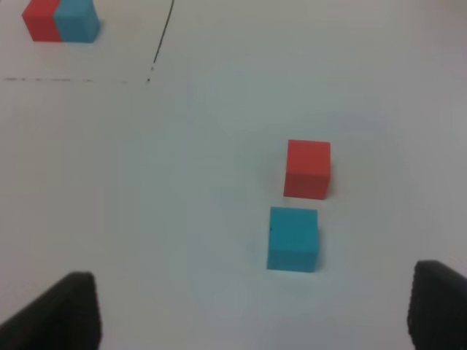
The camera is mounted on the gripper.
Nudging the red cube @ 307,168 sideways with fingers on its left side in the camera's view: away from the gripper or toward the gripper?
away from the gripper
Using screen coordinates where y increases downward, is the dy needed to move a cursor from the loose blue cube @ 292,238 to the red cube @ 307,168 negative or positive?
negative
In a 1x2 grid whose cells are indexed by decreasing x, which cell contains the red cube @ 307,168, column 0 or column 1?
column 0
